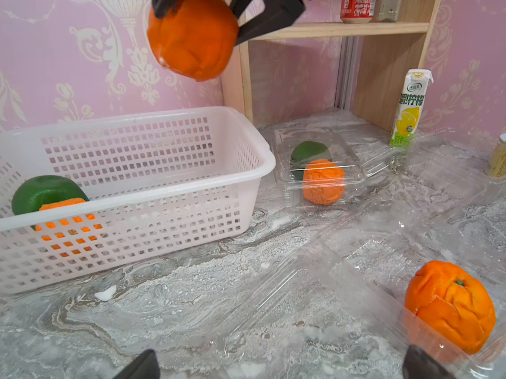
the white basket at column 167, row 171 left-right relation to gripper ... left
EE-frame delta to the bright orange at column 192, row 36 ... left by 69 mm / up by 119 mm / forward by 170 mm
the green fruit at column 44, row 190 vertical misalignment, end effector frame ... down by 23 mm
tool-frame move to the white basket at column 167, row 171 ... left by 209 mm / down by 47 mm / forward by 381 mm
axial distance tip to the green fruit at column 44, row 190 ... 228 mm
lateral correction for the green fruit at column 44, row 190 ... left
